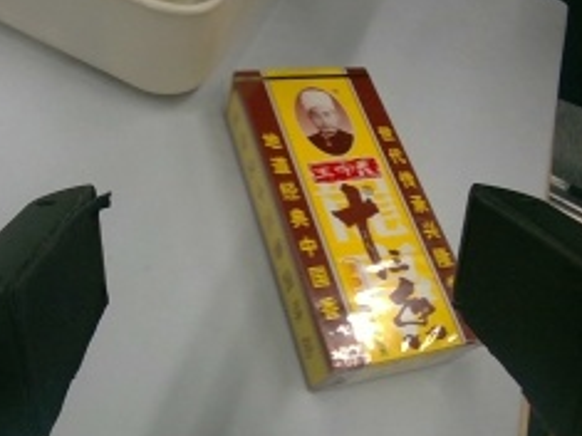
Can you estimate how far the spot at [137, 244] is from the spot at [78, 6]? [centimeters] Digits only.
8.7
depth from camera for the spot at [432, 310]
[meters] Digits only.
0.178
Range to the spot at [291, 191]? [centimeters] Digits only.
18.7
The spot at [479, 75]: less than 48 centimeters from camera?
yes
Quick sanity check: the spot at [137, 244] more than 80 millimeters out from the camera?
yes
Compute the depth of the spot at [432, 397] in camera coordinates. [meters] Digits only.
0.188
